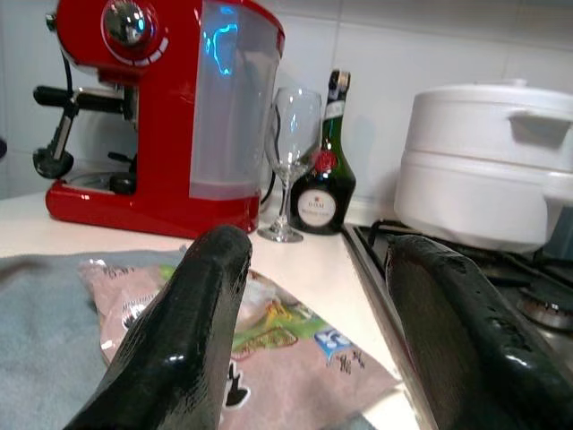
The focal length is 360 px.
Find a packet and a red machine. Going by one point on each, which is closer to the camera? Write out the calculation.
Packet: pixel (297, 375), depth ≈ 17.2 cm
Red machine: pixel (192, 64), depth ≈ 41.2 cm
Compare the depths: 17.2 < 41.2
Closer: packet
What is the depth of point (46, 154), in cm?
48.4
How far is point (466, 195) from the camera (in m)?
0.406
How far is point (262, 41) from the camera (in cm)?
44.7
